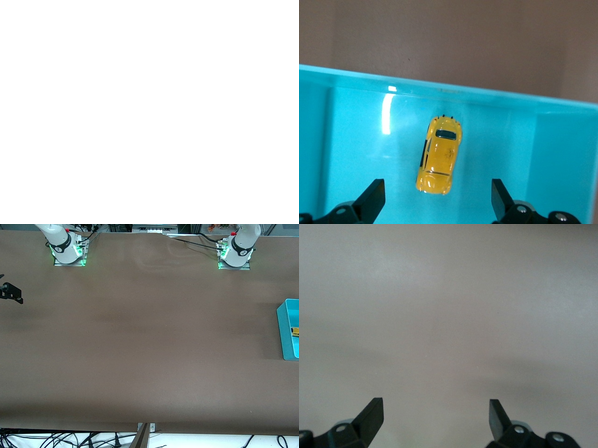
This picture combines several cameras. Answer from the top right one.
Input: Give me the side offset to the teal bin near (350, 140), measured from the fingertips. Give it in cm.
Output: left: 12.3 cm
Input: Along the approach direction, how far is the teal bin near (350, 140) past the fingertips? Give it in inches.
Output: approx. 3.1 in
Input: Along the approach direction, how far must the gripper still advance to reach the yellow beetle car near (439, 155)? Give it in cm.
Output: approx. 4.9 cm
